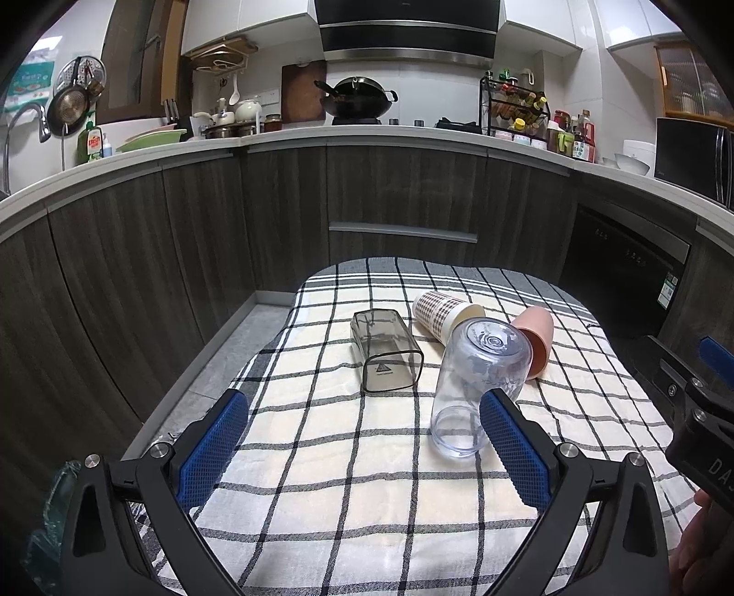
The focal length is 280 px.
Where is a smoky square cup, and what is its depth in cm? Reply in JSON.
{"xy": [386, 350], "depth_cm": 28.7}
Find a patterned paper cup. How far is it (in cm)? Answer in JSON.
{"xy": [442, 313], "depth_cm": 35.3}
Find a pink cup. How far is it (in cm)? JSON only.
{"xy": [536, 339], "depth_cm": 29.7}
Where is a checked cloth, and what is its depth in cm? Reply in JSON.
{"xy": [349, 481], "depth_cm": 21.4}
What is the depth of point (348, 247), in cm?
112.4
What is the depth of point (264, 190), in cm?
103.7
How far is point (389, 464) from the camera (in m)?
0.229
